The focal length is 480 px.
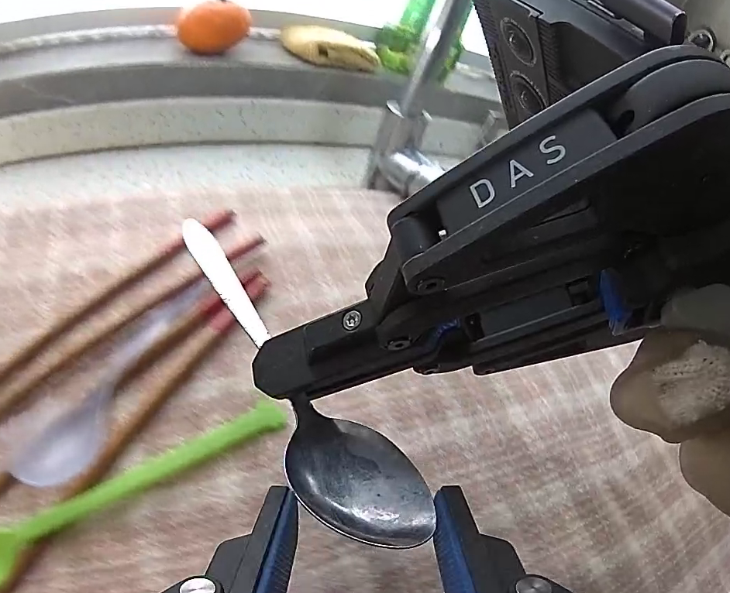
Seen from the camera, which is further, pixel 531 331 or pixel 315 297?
pixel 315 297

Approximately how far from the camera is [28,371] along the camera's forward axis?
184 millimetres

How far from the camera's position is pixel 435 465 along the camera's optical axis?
210mm

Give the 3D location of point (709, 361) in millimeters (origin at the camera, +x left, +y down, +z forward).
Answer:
(-79, 11, 87)

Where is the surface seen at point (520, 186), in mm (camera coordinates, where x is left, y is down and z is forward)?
(-27, -20, 79)

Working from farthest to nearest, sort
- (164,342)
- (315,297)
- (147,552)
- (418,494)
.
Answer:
(315,297)
(164,342)
(147,552)
(418,494)

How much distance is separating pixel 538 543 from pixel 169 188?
0.379 meters

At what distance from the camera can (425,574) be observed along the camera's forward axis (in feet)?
0.561

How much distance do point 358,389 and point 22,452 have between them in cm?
16.3

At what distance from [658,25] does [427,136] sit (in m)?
0.481

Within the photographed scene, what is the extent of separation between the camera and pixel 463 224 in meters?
0.088

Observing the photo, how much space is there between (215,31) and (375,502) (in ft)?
1.481

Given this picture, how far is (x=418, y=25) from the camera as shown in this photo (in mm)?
469

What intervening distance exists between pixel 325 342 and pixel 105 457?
4.61 inches

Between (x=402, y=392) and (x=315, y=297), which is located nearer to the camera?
(x=402, y=392)

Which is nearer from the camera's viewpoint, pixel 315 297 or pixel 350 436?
pixel 350 436

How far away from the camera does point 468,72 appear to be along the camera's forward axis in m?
0.606

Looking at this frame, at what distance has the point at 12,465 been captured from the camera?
152mm

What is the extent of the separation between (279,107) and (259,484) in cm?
38.8

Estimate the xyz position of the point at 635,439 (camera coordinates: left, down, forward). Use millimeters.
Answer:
(-176, 86, 262)

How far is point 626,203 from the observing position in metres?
0.075

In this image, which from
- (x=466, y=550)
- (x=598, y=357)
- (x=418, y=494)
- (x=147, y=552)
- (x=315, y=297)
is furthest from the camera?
(x=598, y=357)

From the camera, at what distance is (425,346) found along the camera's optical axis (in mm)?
127
